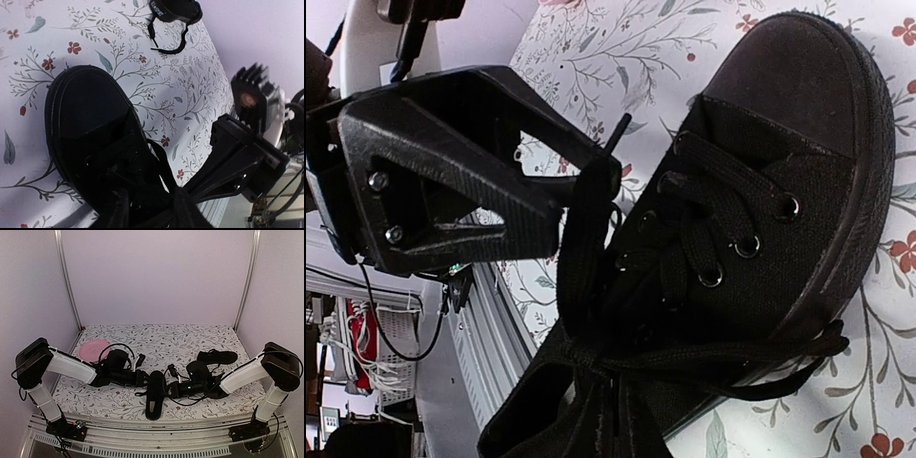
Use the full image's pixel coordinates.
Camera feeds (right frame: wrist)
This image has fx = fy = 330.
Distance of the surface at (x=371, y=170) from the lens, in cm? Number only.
8.4
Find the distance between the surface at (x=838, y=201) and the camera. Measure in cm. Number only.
7.6
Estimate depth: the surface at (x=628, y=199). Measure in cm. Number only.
19.7
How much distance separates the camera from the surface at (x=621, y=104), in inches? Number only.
8.8
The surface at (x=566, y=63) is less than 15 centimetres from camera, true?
no
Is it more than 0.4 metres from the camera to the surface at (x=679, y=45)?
no
